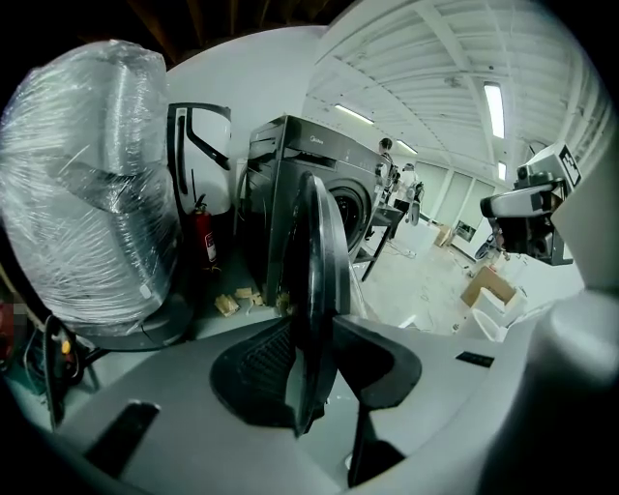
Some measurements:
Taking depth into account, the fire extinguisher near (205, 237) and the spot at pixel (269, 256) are 44 centimeters apart.
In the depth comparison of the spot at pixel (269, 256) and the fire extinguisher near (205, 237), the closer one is the spot at pixel (269, 256).
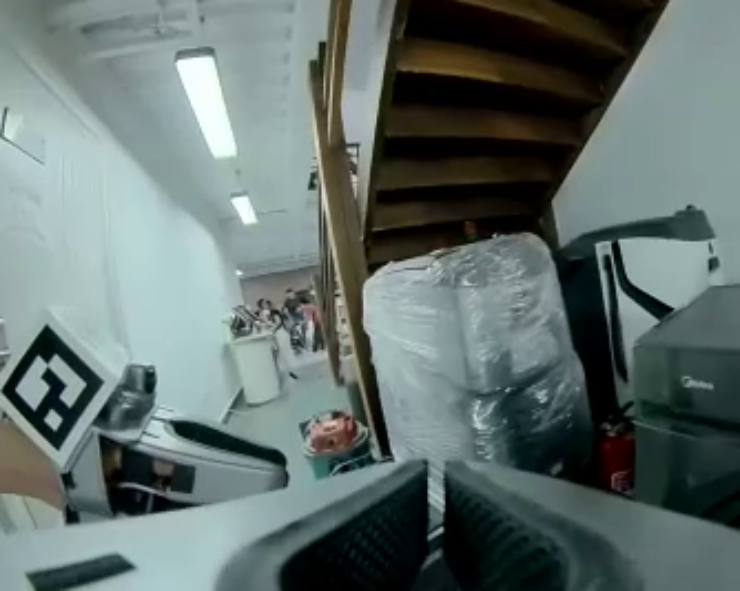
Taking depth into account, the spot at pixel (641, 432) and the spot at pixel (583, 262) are 100 centimeters apart.
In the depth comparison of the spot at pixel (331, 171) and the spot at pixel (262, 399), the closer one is the spot at pixel (331, 171).
